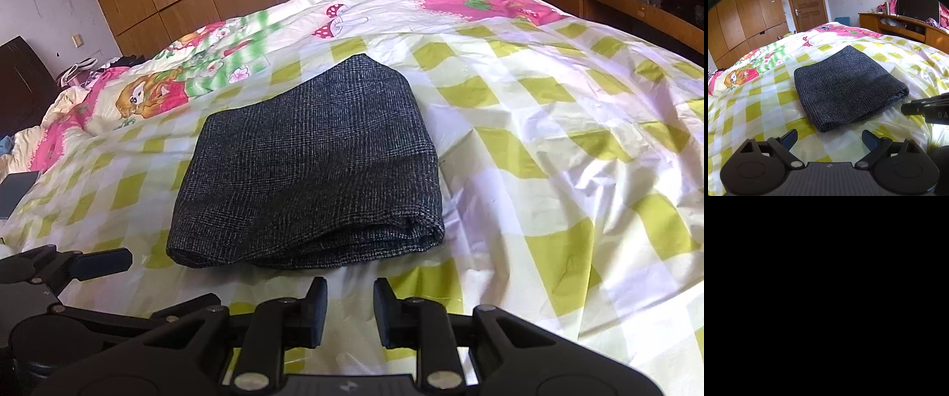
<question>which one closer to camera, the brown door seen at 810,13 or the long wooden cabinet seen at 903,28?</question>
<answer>The long wooden cabinet</answer>
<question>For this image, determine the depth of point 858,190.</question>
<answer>4.0 cm</answer>
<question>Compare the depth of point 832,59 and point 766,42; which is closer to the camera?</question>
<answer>Point 832,59</answer>
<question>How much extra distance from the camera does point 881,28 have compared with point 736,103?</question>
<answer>77.0 cm</answer>
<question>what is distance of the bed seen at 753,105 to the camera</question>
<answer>27.0 cm</answer>
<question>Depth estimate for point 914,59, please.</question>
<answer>34.0 cm</answer>
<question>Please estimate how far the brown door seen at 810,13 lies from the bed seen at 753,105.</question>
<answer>290.3 cm</answer>
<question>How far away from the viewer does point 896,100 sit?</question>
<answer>21.3 cm</answer>
